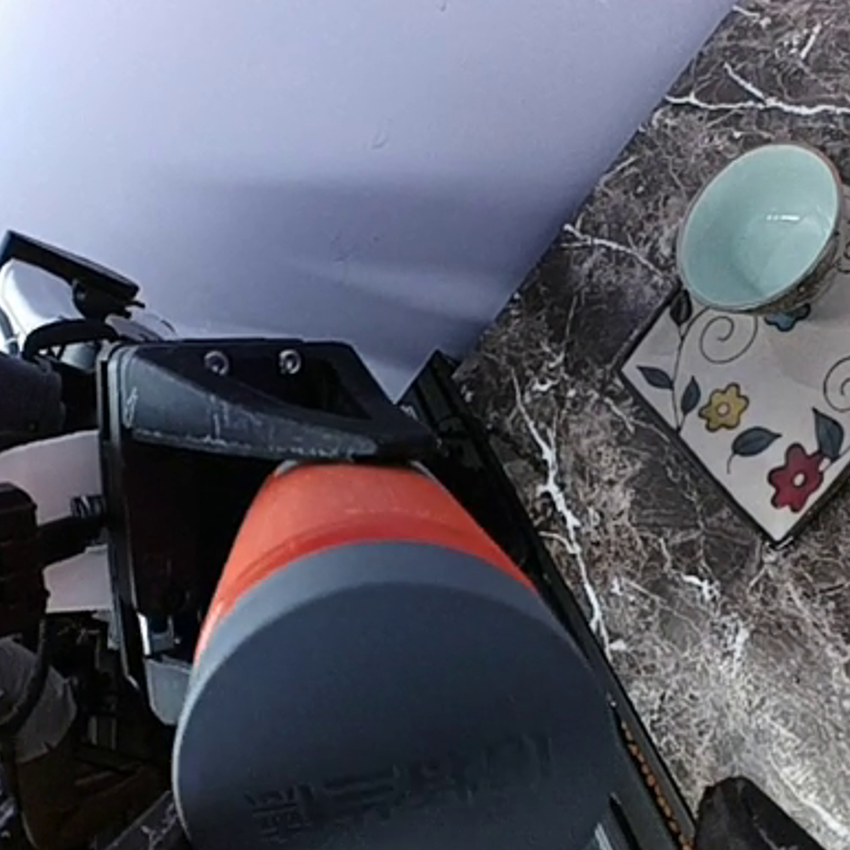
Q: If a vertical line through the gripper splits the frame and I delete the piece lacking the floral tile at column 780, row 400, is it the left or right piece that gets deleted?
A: left
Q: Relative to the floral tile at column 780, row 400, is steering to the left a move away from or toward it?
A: away from
